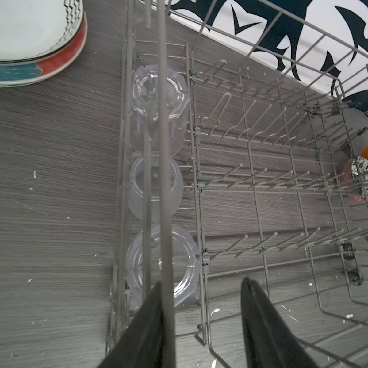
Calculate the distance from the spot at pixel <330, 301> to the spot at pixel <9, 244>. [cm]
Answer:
52.6 cm
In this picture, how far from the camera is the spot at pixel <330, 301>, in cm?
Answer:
38.6 cm
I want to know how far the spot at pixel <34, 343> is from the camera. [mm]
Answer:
246 mm
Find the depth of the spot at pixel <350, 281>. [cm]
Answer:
41.7 cm
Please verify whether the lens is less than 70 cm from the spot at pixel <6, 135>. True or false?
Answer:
true
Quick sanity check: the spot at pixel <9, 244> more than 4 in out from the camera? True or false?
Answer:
true
